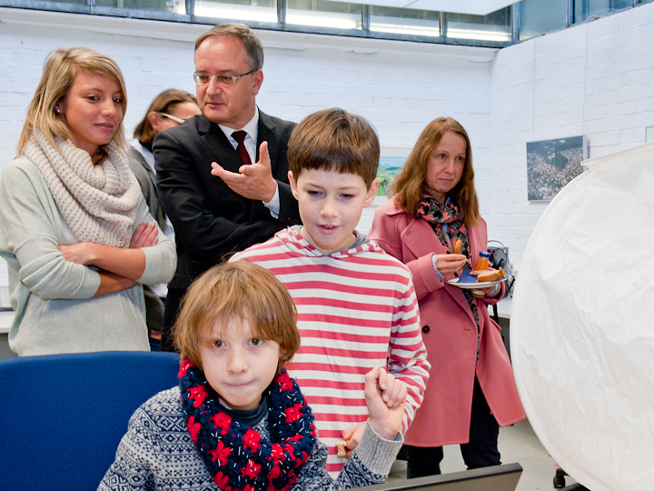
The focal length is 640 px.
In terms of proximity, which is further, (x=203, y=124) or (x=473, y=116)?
(x=473, y=116)

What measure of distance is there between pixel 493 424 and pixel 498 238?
9.62 feet

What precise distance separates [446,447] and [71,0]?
11.7 feet

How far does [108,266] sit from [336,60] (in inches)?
135

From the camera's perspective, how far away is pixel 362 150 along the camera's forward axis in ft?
3.94

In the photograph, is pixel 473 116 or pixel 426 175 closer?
pixel 426 175

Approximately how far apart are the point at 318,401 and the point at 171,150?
0.88m

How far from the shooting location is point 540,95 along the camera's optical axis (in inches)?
183

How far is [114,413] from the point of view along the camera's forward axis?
3.75 ft

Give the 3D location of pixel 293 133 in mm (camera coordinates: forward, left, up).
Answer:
(1270, 65, 221)

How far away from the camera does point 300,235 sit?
1.28 m

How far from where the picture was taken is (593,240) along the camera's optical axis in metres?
0.69

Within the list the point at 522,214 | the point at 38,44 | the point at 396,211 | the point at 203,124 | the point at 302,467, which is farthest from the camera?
the point at 522,214

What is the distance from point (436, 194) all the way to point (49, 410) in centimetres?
158

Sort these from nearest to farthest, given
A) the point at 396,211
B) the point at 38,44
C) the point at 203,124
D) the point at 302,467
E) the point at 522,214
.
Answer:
the point at 302,467 < the point at 203,124 < the point at 396,211 < the point at 38,44 < the point at 522,214

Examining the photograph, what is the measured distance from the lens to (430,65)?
4.97 m

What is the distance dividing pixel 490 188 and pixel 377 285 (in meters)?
4.09

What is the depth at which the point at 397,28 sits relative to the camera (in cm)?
479

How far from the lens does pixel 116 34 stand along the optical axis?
4.21 meters

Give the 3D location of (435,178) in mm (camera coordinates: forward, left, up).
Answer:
(2301, -394, 242)

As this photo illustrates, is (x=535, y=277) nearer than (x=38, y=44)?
Yes

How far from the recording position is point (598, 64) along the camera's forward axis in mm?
4160

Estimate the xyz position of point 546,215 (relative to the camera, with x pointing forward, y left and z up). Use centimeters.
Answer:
(79, -28, 4)
